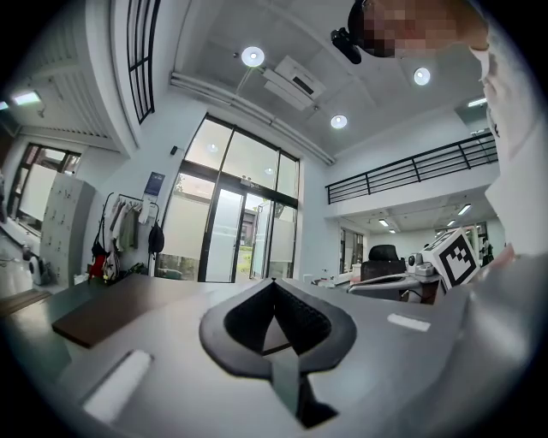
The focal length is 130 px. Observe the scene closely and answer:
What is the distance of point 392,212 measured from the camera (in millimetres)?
3445

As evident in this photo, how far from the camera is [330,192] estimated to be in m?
4.622

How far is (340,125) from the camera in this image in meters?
3.243

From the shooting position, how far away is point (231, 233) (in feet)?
9.563

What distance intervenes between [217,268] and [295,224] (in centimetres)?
254.5

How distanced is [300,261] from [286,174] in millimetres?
2773

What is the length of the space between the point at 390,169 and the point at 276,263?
430.3 centimetres

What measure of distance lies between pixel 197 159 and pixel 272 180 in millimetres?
2115

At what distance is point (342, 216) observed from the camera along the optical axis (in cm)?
404.9

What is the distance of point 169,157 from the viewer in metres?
2.048

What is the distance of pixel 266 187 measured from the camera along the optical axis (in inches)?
138.49

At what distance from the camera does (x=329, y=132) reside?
13.423 ft

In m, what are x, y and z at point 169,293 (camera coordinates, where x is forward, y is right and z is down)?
(0.526, -0.557, 0.417)

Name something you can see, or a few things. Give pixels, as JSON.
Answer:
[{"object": "table", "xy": [116, 304]}]

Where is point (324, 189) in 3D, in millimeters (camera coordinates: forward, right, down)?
(4685, 1915, -1034)

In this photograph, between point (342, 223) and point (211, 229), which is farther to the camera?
point (342, 223)

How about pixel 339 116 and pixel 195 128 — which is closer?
pixel 195 128

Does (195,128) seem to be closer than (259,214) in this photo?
Yes
